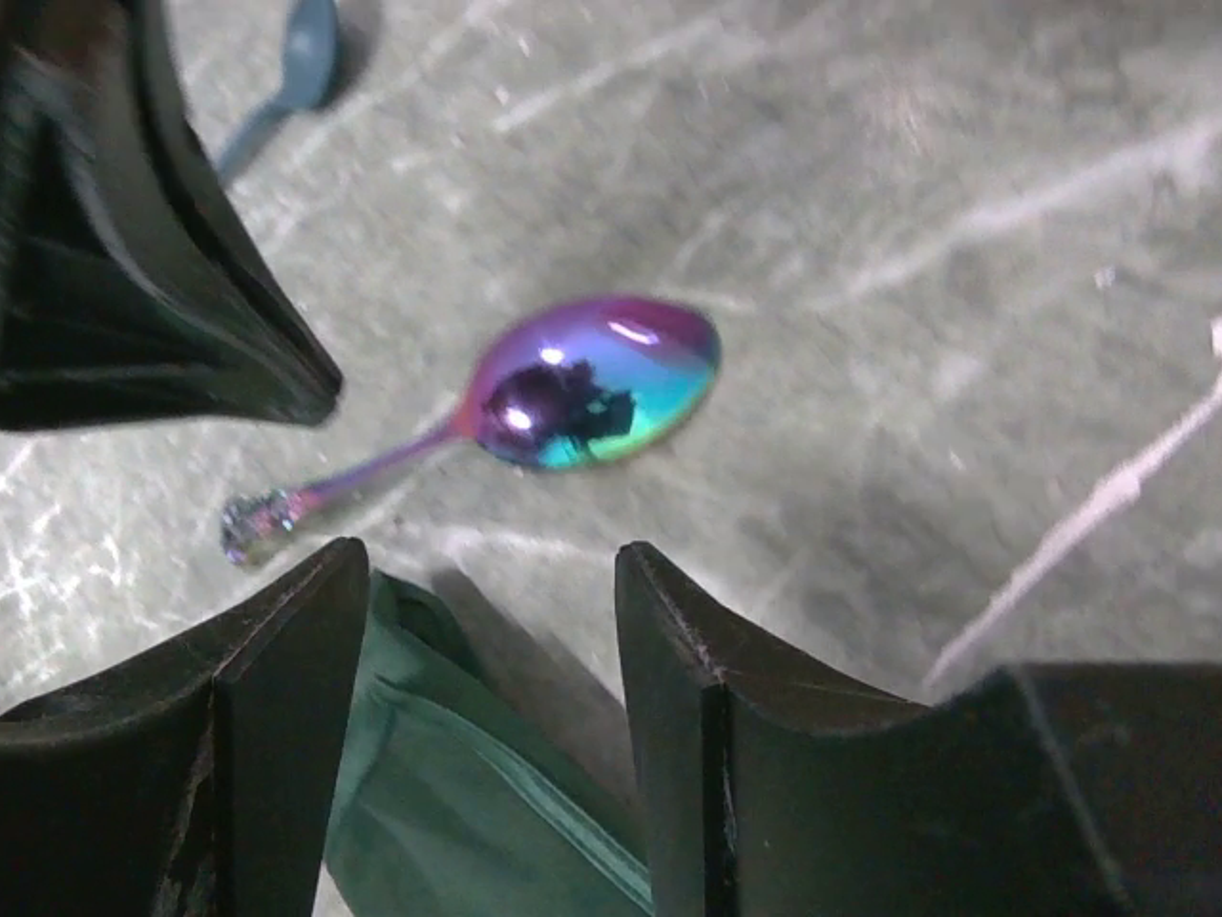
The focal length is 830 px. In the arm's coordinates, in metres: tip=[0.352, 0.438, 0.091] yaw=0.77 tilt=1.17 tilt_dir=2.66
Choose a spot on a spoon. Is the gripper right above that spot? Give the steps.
Spoon: at (594, 373)
Where the gripper would land: (678, 576)
Offset right in the picture ≈ -0.013 m
Offset up in the picture ≈ 0.050 m
Picture right, in the arm's axes = (cos(yaw), sin(yaw)) = (cos(0.77), sin(0.77)) = (0.718, 0.696)
Picture up, in the arm's axes = (-sin(yaw), cos(yaw)) = (-0.696, 0.718)
Move = offset right × picture right + offset up × picture up = -0.013 × (0.718, 0.696) + 0.050 × (-0.696, 0.718) = (-0.044, 0.027) m
New position = tip + move = (0.352, 0.438) + (-0.044, 0.027) = (0.308, 0.465) m
Distance to move = √((-0.044)² + 0.027²) = 0.052 m
Lined up (within 0.02 m)? 0.052 ≥ 0.02, so no
